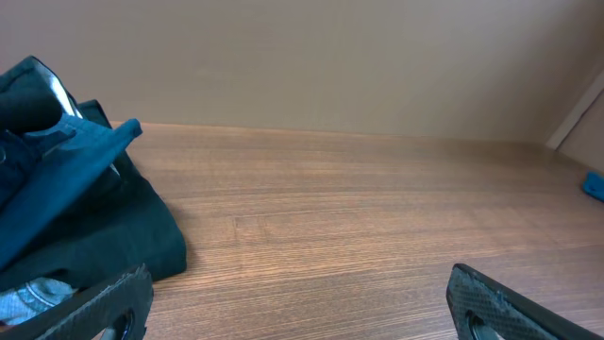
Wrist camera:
**Between the spot at 157,320 and the plain tan wall at 329,67, what's closest to the camera?**
The spot at 157,320

**Which one is less deep in the scene, the spot at 577,90 or the spot at 266,199?**
The spot at 266,199

**Answer this for the image: the spot at 263,231 closer to the camera than the spot at 464,103?**
Yes

**What's the z-distance of the spot at 165,260 from the camera (cm)? Round it.**
27 cm

**What's the distance to the spot at 375,212 from the camera position (cm)? Round it.**
44 cm

